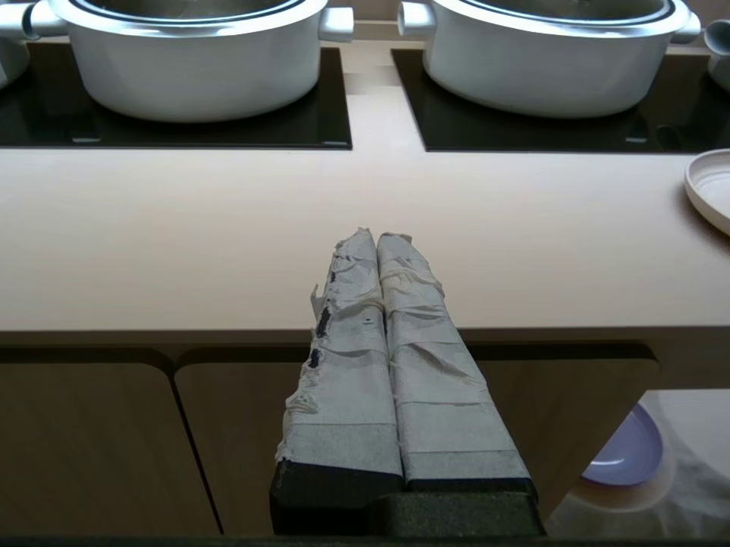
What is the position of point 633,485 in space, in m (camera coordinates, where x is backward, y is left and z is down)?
(-0.717, -0.380, 0.302)

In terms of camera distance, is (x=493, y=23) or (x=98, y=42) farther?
(x=493, y=23)

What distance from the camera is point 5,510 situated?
0.50 metres

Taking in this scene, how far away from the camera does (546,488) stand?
55.3cm

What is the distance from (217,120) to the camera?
1.901 ft

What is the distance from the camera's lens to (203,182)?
1.616 feet

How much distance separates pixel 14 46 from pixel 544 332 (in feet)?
2.33

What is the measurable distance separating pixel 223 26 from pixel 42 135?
245mm

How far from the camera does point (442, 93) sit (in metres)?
0.69

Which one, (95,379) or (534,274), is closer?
(95,379)

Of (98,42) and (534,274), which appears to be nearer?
(534,274)

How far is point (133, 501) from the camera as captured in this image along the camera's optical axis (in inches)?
20.06

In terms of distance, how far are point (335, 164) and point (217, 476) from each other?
346 millimetres

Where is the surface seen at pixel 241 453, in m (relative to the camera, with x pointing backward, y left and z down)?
(-0.461, 0.118, 0.172)

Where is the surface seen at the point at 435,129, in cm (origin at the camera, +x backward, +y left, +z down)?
(-60.8, -8.4, -17.4)

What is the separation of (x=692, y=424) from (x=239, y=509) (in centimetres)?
71.2

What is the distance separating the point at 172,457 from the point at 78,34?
0.46 metres

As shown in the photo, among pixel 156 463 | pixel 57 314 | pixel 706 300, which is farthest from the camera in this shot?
pixel 156 463

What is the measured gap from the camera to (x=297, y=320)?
362 millimetres

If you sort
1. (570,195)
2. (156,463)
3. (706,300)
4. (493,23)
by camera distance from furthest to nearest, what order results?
(493,23)
(570,195)
(156,463)
(706,300)

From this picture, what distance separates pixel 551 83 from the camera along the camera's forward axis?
0.61 metres

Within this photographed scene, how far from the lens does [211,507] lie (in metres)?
0.54

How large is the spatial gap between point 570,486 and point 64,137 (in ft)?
2.25
